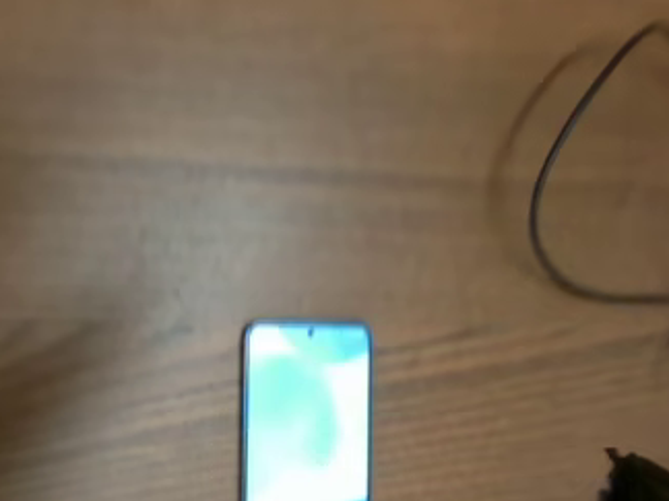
Depth-wise, pixel (422, 433) or pixel (143, 475): which comes first?
A. pixel (143, 475)
B. pixel (422, 433)
A. pixel (143, 475)
What is the true 3D distance from pixel (219, 99) to pixel (232, 132)?
A. 8cm
B. 2cm
C. 4cm
B. 2cm
Pixel (203, 95): more than 70cm from the lens or not?
A. No
B. Yes
A. No
Quick one: depth of pixel (232, 132)?
A. 57cm
B. 17cm
C. 25cm
D. 38cm
D. 38cm
